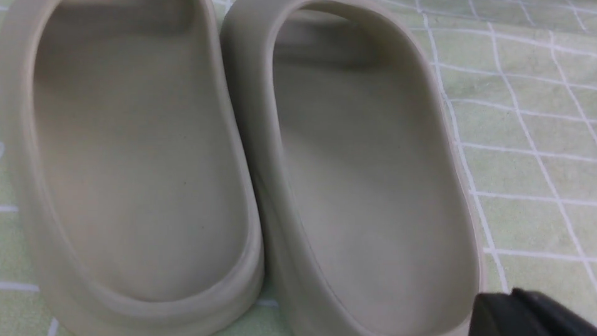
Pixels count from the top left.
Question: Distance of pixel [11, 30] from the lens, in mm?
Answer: Maybe 267 millimeters.

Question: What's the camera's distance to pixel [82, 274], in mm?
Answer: Close to 194 millimeters.

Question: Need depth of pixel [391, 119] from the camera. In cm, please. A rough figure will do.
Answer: It's about 29 centimeters away.

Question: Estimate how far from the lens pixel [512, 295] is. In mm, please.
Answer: Roughly 112 millimeters from the viewpoint.

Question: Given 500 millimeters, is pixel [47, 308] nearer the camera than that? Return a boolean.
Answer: True

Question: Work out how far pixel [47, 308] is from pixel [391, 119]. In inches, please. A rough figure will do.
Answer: Looks like 7 inches.

